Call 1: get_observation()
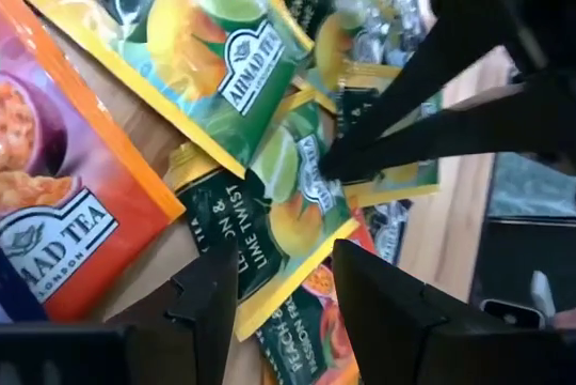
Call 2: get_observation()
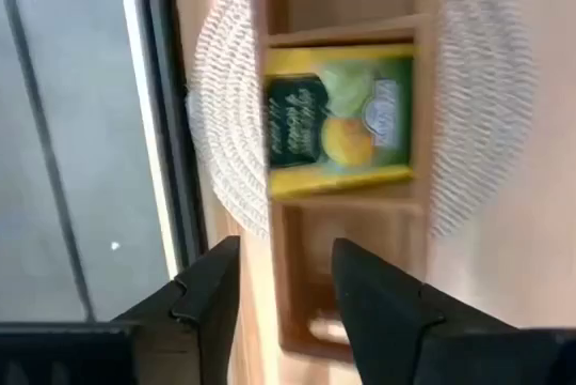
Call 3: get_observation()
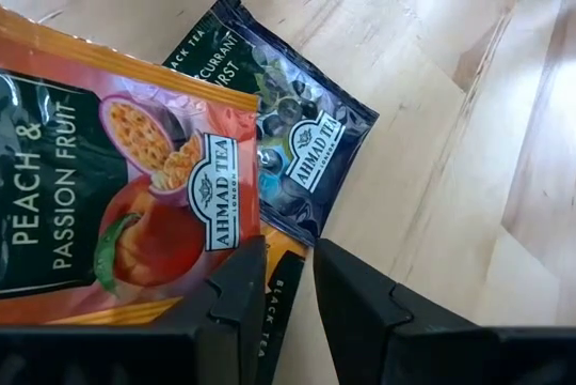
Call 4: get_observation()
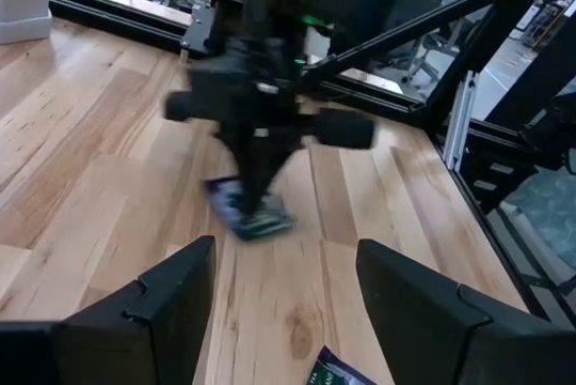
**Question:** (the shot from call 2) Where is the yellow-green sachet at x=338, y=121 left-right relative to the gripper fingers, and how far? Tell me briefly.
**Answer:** About 1.0 inches to the right.

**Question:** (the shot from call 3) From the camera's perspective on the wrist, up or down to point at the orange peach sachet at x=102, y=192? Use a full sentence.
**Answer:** Shift up, then it points at the orange peach sachet at x=102, y=192.

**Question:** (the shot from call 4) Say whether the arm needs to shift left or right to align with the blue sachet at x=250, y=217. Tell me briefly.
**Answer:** Looks like left.

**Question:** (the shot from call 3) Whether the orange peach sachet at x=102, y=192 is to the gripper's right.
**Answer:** no

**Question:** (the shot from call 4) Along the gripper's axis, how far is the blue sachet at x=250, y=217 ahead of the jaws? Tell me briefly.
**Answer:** 7.8 inches forward.

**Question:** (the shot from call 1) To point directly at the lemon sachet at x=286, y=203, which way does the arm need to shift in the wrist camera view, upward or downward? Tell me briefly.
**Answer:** Go up to aim at the lemon sachet at x=286, y=203.

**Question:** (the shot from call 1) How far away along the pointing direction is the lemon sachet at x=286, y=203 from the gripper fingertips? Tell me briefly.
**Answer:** 0.8 inches along the approach axis.

